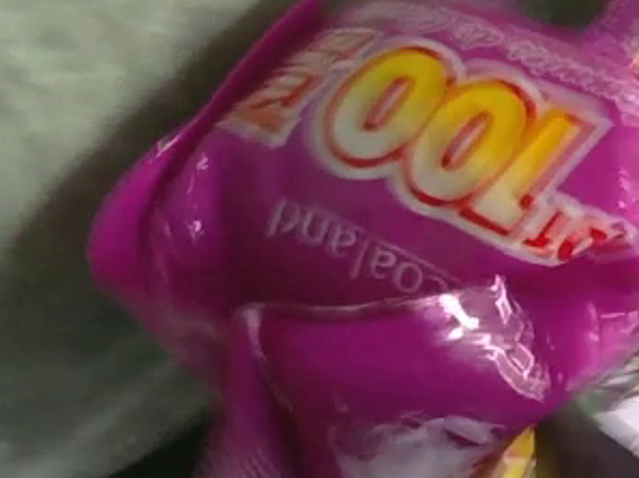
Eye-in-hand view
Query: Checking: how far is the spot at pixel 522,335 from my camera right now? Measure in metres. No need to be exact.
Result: I'd estimate 0.09 metres.
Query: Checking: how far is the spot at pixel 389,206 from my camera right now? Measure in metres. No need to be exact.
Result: I'd estimate 0.09 metres.
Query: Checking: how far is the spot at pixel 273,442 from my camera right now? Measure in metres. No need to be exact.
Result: I'd estimate 0.10 metres.
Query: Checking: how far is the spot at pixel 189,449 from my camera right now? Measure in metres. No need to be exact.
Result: I'd estimate 0.10 metres.
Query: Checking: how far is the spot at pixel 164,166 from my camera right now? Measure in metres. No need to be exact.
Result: I'd estimate 0.11 metres.
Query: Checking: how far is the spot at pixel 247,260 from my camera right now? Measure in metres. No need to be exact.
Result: I'd estimate 0.10 metres.
